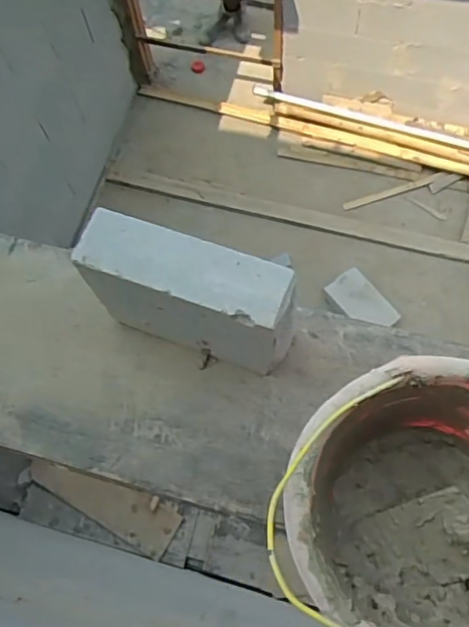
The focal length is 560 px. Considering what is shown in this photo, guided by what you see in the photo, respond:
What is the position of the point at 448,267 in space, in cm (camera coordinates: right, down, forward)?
(107.3, -22.9, 278.2)

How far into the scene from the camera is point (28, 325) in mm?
806

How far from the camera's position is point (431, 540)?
60.6 centimetres

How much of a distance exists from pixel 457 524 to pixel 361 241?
2378 mm

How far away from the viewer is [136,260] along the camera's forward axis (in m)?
0.613

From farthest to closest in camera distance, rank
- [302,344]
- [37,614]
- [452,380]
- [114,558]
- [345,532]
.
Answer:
[114,558], [37,614], [302,344], [345,532], [452,380]

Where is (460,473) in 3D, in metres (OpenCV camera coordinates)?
(0.276, 0.196, 0.675)

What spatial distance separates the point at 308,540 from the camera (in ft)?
1.695

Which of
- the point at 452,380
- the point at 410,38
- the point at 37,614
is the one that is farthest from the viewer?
the point at 410,38

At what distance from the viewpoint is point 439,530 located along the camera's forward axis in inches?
23.71

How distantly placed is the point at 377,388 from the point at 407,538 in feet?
0.629

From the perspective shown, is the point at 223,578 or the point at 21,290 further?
the point at 223,578

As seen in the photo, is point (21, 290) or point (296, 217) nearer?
point (21, 290)

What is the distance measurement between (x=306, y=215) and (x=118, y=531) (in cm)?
173.8

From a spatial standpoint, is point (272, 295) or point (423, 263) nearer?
point (272, 295)

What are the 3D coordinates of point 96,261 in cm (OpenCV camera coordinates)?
(-15.1, -5.7, 61.6)

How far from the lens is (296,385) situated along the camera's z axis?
759mm

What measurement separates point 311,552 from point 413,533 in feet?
0.542

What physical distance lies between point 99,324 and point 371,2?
2293mm

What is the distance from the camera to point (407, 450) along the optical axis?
0.685 meters

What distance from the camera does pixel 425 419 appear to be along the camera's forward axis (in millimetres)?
664

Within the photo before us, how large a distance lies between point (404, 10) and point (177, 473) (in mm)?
2445

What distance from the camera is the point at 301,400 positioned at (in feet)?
2.459
